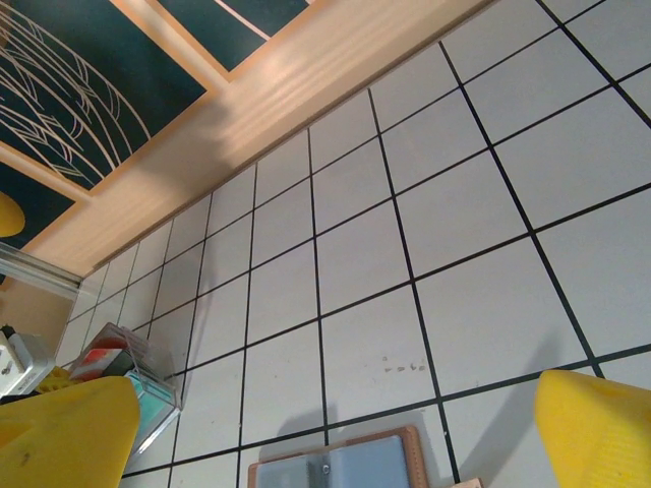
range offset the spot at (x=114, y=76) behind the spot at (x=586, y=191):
25 centimeters
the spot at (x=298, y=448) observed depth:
33 centimeters
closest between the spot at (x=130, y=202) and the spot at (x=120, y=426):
the spot at (x=120, y=426)
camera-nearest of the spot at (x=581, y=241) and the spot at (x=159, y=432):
the spot at (x=581, y=241)
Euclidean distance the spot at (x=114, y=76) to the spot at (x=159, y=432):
46 centimeters
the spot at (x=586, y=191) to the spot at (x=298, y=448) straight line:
30 centimeters
